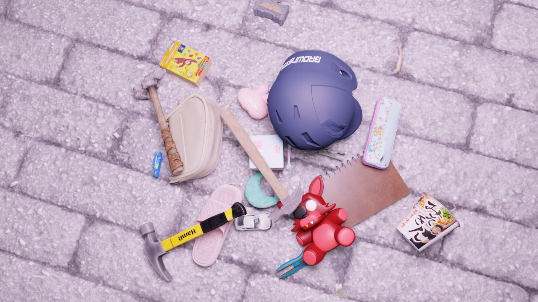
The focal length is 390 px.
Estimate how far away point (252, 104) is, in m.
1.107
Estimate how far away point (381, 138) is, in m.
1.078
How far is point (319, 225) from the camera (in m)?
0.977
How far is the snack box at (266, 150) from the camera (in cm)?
108.8
